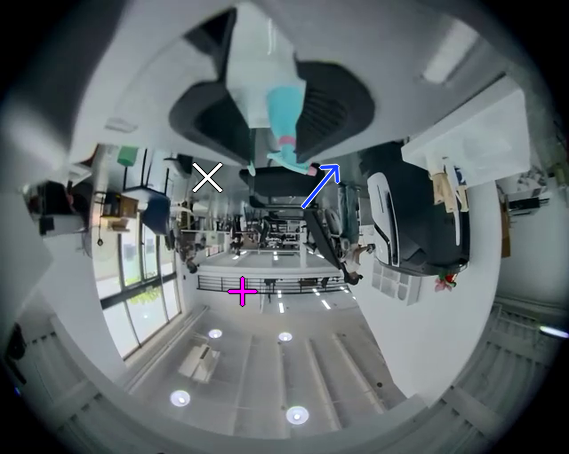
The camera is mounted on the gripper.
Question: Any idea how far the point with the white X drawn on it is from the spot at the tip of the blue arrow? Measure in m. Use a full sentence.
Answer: distance from the point with the white X drawn on it to the spot at the tip of the blue arrow is roughly 1.61 m

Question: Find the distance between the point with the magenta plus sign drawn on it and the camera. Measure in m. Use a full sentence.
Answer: From the lens, the point with the magenta plus sign drawn on it is about 5.49 m away.

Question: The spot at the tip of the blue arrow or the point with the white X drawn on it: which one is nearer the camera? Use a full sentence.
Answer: Out of the spot at the tip of the blue arrow and the point with the white X drawn on it, closest to the camera is the spot at the tip of the blue arrow.

